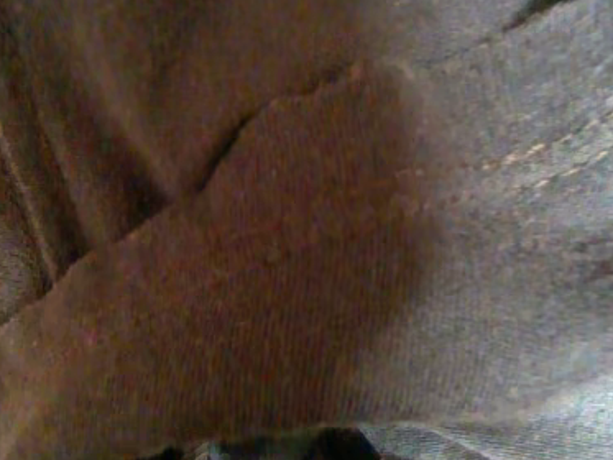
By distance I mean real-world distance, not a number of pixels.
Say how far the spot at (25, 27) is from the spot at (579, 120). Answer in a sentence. The 3D distance between the spot at (25, 27) and the spot at (579, 120) comes to 7.5 cm.
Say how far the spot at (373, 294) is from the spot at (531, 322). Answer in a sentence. The 3D distance between the spot at (373, 294) and the spot at (531, 322) comes to 2.6 cm.
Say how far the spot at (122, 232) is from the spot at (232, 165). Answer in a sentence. The 3D distance between the spot at (122, 232) and the spot at (232, 165) comes to 2.0 cm.
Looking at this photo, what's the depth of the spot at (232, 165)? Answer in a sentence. By my estimate, the spot at (232, 165) is 7.4 cm from the camera.
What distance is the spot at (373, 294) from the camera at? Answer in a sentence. The spot at (373, 294) lies at roughly 7.7 cm from the camera.
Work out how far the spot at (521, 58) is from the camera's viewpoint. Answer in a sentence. In camera coordinates, the spot at (521, 58) has a depth of 7.2 cm.
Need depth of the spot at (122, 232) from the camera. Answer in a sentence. The camera is separated from the spot at (122, 232) by 7.9 cm.
